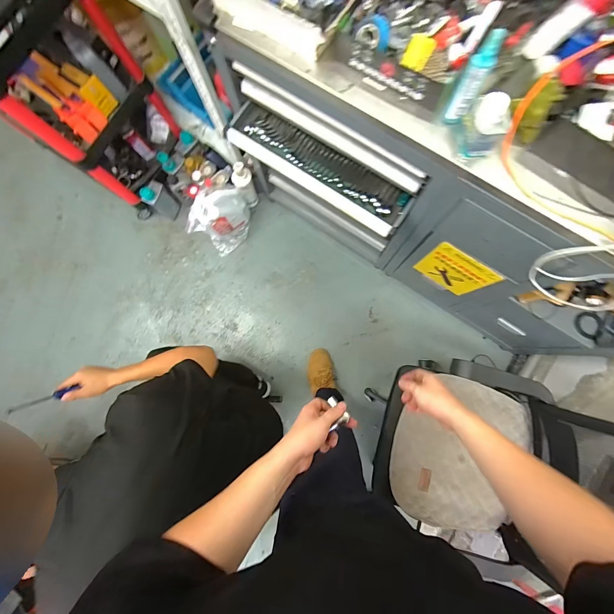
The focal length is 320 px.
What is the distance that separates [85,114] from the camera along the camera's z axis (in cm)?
108.0

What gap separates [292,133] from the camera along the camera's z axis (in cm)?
97.5

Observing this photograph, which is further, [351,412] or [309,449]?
[351,412]

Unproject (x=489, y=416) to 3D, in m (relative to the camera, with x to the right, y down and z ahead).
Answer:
(0.598, 0.360, 1.033)

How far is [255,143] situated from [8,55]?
0.67m

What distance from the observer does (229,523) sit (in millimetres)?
421

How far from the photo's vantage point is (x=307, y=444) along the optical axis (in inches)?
19.67

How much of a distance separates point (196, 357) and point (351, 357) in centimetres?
84.4

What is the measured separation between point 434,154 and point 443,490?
1.02m

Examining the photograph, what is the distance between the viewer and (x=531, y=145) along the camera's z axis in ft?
2.12

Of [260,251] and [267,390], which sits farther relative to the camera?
[260,251]

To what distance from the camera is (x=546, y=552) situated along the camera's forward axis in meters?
0.38

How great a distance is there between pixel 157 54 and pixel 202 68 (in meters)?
0.78

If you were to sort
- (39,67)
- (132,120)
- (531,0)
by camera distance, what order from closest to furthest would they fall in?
1. (531,0)
2. (39,67)
3. (132,120)

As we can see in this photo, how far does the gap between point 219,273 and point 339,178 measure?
33.46 inches

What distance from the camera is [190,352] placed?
0.85 m

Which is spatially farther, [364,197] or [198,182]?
[198,182]

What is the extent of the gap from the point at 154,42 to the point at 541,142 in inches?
63.84

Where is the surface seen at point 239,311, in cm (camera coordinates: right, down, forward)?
(-32.8, 2.1, 153.9)

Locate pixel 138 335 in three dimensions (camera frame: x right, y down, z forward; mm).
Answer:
(-821, 136, 1532)

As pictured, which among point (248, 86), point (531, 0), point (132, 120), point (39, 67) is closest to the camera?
point (531, 0)

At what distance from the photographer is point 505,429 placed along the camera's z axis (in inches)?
41.63

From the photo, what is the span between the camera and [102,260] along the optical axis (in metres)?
1.64
